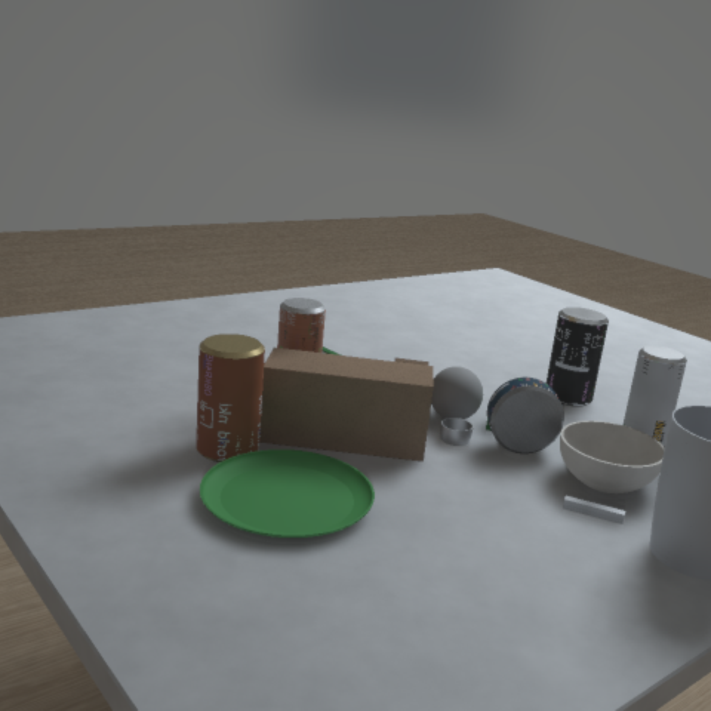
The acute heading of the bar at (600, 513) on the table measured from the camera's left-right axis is 23°.
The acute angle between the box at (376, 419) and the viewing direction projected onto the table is 87°.
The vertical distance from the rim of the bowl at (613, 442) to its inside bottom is 1.8 inches.
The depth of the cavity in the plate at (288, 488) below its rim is 0.4 inches.
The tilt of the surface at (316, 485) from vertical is 90°.
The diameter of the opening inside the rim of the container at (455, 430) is 1.4 inches.
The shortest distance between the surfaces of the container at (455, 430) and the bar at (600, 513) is 5.9 inches.
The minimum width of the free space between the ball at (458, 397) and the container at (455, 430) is 0.5 inches.
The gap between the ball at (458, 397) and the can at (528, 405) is 1.3 inches.
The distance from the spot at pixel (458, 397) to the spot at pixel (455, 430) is 2.0 inches.
